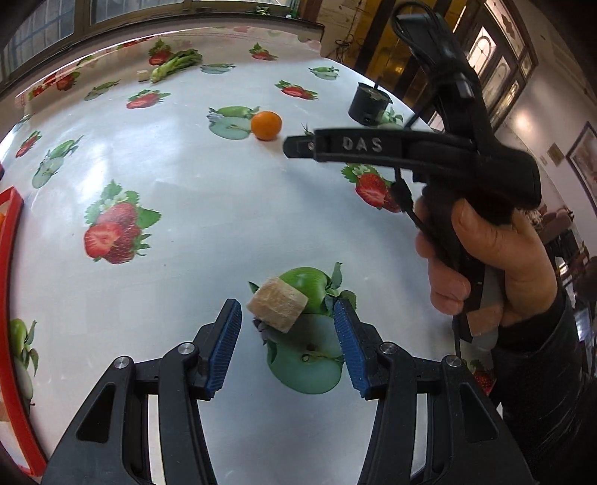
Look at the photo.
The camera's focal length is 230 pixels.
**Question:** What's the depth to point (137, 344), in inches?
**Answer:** About 4.6 inches.

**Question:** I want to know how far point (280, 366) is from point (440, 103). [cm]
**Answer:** ~17.4 centimeters

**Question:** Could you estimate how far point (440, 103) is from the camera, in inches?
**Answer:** About 2.9 inches from the camera.

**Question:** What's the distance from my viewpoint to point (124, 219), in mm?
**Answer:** I'd estimate 160 millimeters.

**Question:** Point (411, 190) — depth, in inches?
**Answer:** About 10.4 inches from the camera.

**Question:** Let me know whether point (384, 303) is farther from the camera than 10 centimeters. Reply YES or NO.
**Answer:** YES

